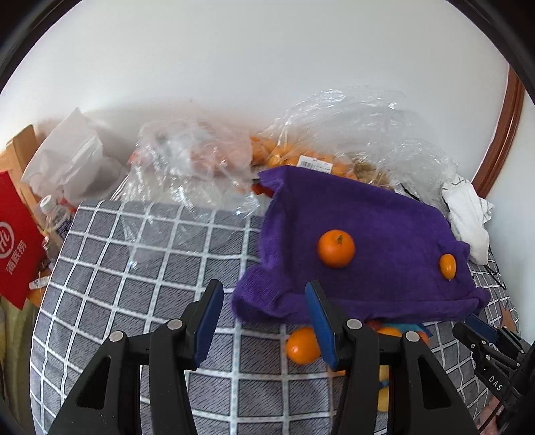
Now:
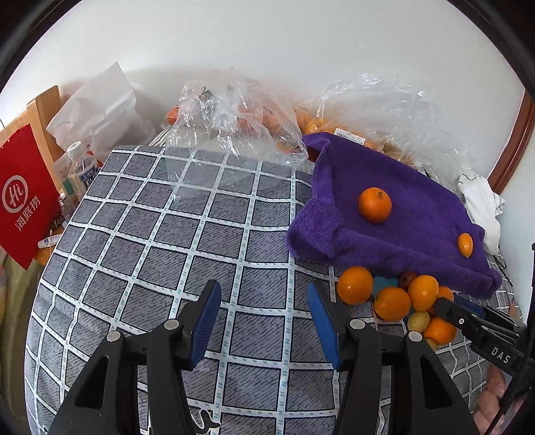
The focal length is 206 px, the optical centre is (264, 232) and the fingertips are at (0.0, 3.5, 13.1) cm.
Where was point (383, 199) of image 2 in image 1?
[343, 244]
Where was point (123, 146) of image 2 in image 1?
[88, 201]
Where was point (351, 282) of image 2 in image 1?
[297, 345]
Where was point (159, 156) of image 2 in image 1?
[119, 213]
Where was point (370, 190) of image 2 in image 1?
[330, 234]
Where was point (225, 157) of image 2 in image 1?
[179, 211]
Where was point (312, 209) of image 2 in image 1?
[250, 279]
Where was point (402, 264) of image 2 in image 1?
[361, 316]
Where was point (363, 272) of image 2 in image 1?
[309, 336]
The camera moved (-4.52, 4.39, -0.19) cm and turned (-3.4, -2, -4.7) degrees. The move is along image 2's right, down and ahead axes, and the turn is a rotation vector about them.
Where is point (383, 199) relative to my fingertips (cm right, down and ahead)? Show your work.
Same point in image 1: (343, 244)
Lens distortion: too large to triangulate
Depth by eye ≈ 20.1 cm
Right of the camera ≈ 13.3 cm
Down from the camera ≈ -3.6 cm
Offset = (right, down, depth) − fingertips = (13.3, -3.6, 20.1) − (0.0, 3.5, 13.1) = (13.3, -7.1, 7.0) cm
Would closing now pinch that exact spot? no
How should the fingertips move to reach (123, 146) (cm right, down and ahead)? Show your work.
Same point in image 1: (88, 201)
Lens distortion: too large to triangulate
Depth by eye ≈ 22.1 cm
Right of the camera ≈ -19.8 cm
Down from the camera ≈ -12.1 cm
Offset = (right, down, depth) − fingertips = (-19.8, -12.1, 22.1) − (0.0, 3.5, 13.1) = (-19.8, -15.6, 9.0) cm
Would closing now pinch that exact spot? no
